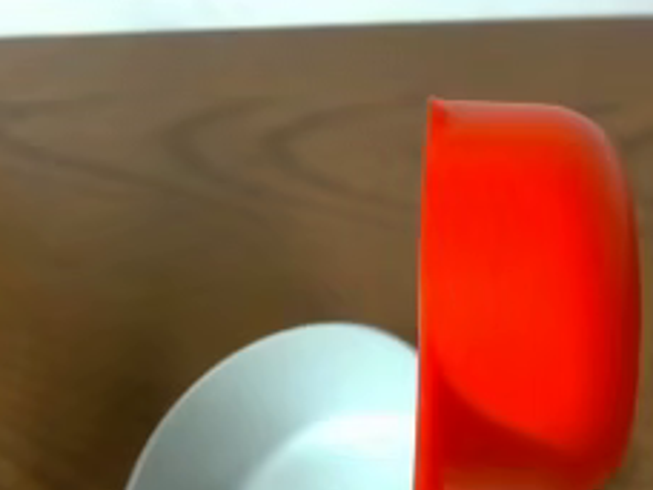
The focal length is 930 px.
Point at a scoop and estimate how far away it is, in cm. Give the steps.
Pixel: (525, 342)
Opposite edges: (420, 331), (638, 336)
Size in pixels = √((638 − 420)² + (336 − 331)²) = 218 px
Real size ≈ 2.2 cm
Distance = focal length × real size ÷ size in pixels = 930 × 2.2 ÷ 218 = 9.4 cm
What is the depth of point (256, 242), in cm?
50.5
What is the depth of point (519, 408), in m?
0.091
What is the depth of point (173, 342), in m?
0.482
